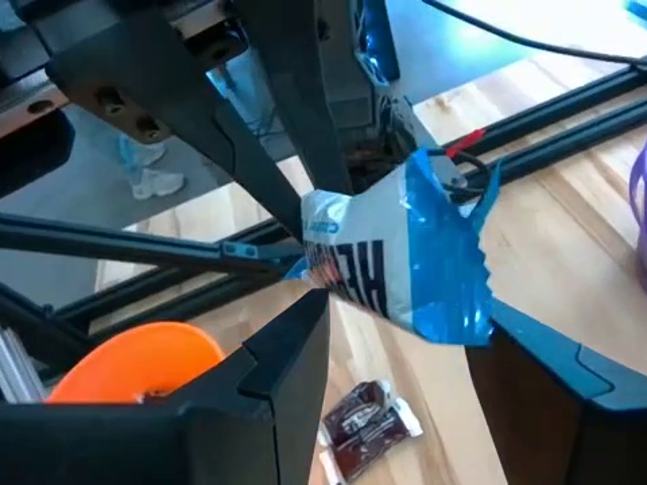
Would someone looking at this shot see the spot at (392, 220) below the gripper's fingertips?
No

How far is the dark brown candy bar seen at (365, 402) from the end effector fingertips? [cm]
Approx. 25.7 centimetres

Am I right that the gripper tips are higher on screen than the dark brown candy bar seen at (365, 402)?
Yes

